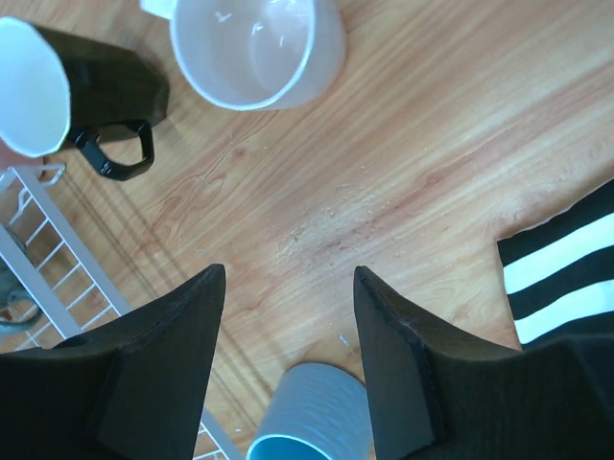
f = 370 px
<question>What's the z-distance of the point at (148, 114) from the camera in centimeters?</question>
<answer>30</answer>
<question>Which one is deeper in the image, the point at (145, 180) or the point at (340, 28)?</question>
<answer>point at (145, 180)</answer>
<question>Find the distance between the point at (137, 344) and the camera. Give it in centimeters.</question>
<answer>7</answer>
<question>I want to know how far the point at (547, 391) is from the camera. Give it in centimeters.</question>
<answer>4</answer>
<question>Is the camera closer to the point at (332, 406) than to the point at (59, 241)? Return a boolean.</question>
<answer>True</answer>
